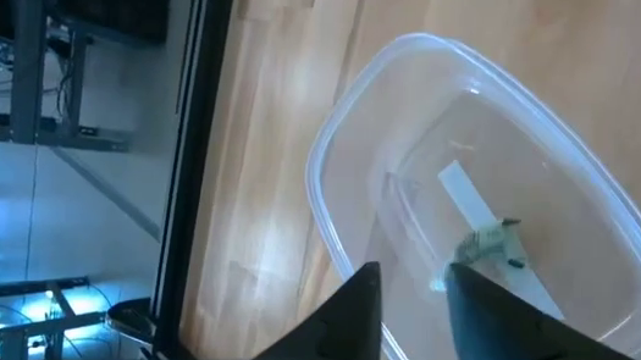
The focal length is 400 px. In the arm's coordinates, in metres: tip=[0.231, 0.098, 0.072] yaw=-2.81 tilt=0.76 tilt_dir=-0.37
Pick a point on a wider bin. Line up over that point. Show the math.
Wider bin: at (498, 220)
Where the gripper would land: (501, 272)
Offset right in the picture ~ -0.001 m
Offset up in the picture ~ 0.022 m
Picture right, in the arm's axes = (cos(yaw), sin(yaw)) = (cos(-2.81), sin(-2.81)) = (-0.946, -0.326)
Picture up, in the arm's axes = (-sin(yaw), cos(yaw)) = (0.326, -0.946)
Move = offset right * picture right + offset up * picture up = -0.001 * (-0.946, -0.326) + 0.022 * (0.326, -0.946) = (0.008, -0.020) m
Target = tip + move = (0.231, 0.098) + (0.008, -0.020) = (0.239, 0.078) m
Length of the move = sqrt(0.008**2 + (-0.020)**2) = 0.022 m
Lined up before moving (within 0.02 m)? 0.022 >= 0.02, so no
